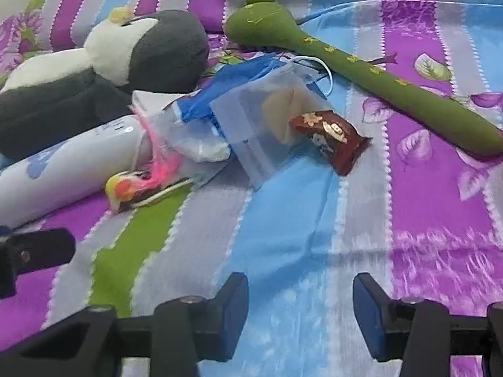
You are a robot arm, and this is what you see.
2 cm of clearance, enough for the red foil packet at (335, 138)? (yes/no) No
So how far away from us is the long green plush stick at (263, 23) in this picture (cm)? Approx. 54.3 cm
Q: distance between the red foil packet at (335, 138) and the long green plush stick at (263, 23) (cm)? Approx. 27.9 cm
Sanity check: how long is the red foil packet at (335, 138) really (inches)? Approx. 2.3 in
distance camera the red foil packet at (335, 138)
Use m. Approx. 0.345 m
